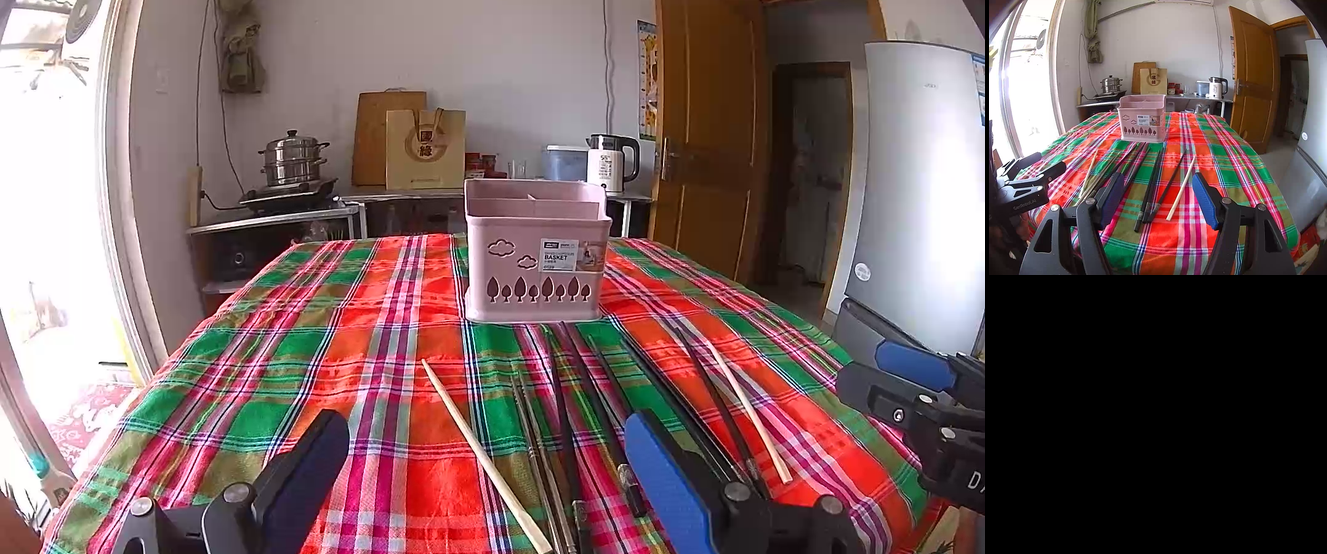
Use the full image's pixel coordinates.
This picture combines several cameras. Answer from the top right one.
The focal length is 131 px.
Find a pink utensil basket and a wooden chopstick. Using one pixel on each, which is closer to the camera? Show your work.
Pink utensil basket: at (1142, 121), depth ≈ 39.4 cm
Wooden chopstick: at (1181, 187), depth ≈ 23.9 cm
Comparison: 23.9 < 39.4
Closer to the camera: wooden chopstick
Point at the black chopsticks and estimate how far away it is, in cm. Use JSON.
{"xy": [1151, 186], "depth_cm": 24.9}
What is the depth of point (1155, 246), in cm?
13.6
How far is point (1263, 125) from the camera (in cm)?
131.4
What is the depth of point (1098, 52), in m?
1.451
